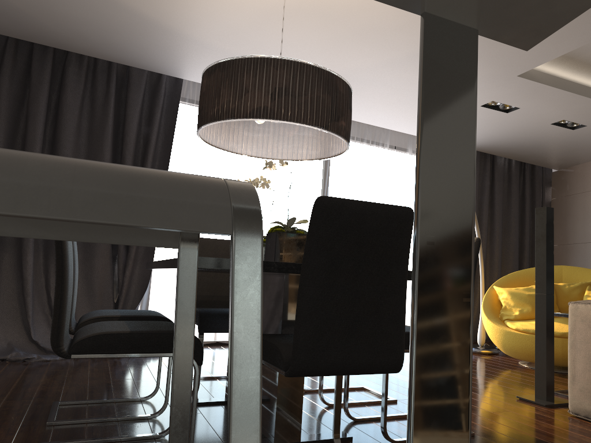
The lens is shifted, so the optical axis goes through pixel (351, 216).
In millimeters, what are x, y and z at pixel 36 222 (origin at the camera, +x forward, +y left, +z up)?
(690, 428, -9)

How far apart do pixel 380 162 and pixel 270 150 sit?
3638 millimetres

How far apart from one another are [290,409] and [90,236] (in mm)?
1646

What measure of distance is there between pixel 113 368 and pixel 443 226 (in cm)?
383

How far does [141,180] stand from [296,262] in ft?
6.12

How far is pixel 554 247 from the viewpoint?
7.42 meters

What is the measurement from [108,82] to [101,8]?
117 centimetres

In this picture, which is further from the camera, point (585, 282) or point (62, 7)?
point (585, 282)

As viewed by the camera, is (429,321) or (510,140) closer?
(429,321)

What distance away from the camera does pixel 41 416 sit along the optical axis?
7.87 feet

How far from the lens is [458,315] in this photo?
472 millimetres

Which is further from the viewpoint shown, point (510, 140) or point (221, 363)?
point (510, 140)

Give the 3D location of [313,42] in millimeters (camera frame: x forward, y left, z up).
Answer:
(3867, 290, 1326)

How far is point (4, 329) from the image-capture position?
393 cm

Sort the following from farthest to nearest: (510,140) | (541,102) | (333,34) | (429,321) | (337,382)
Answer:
(510,140)
(541,102)
(333,34)
(337,382)
(429,321)

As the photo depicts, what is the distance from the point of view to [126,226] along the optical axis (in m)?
0.44

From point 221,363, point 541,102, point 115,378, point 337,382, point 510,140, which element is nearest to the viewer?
point 337,382

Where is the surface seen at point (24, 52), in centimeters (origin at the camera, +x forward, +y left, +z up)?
(431, 278, 140)

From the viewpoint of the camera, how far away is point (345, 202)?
1.61 m

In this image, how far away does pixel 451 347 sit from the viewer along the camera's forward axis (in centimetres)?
47

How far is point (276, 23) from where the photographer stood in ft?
11.8

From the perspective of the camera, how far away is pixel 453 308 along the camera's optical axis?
1.54ft

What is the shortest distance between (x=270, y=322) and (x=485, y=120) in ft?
12.9
